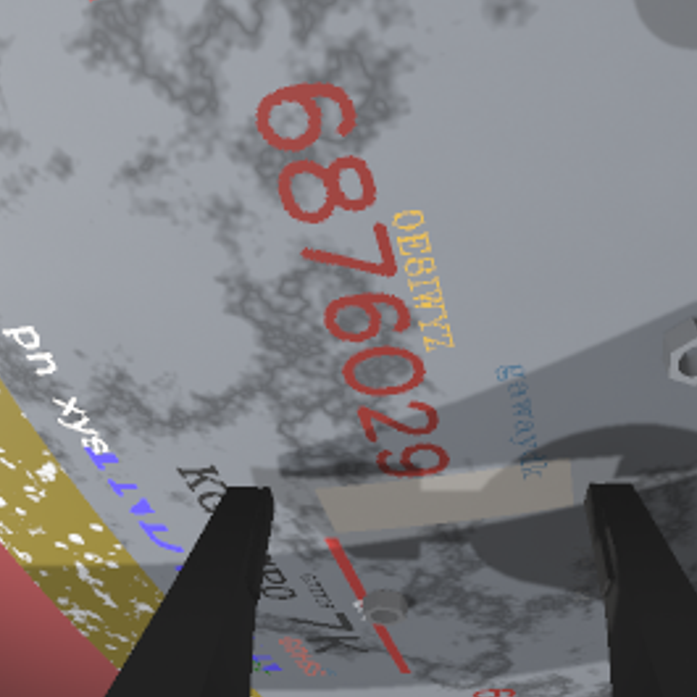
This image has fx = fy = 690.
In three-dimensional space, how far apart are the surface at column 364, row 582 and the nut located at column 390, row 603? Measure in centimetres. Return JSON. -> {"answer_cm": 0.8}
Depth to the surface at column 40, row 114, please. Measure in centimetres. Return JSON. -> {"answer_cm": 9.3}
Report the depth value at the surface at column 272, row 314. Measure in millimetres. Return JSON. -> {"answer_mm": 112}
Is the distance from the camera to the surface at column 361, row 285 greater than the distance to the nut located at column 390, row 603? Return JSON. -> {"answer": false}
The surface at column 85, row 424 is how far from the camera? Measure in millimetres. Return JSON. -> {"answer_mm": 136}
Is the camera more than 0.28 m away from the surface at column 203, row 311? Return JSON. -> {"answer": false}
